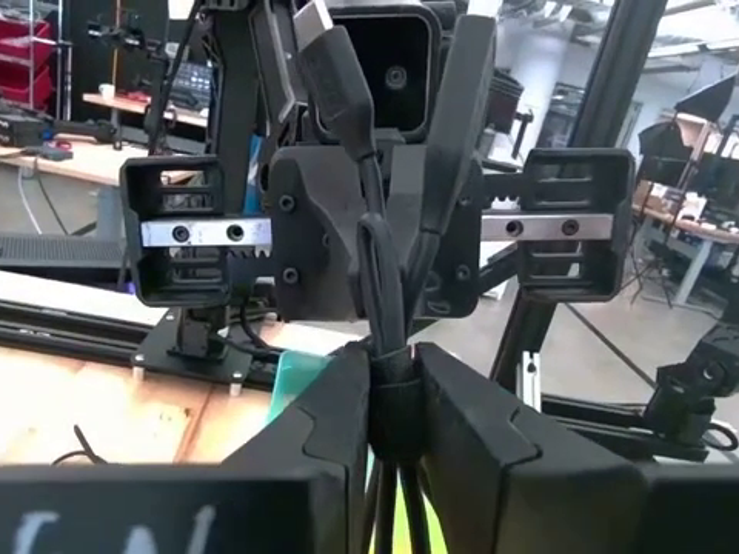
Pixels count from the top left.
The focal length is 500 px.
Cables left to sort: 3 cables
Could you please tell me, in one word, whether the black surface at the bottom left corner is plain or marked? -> Marked
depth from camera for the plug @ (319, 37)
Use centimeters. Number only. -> 11.1
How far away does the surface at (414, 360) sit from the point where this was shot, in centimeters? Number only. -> 9.8
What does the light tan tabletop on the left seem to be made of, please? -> It looks like wood.
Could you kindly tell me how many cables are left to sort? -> 3 cables
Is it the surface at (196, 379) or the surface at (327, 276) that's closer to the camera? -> surface at (327, 276)
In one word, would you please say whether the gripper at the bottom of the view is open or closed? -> Closed
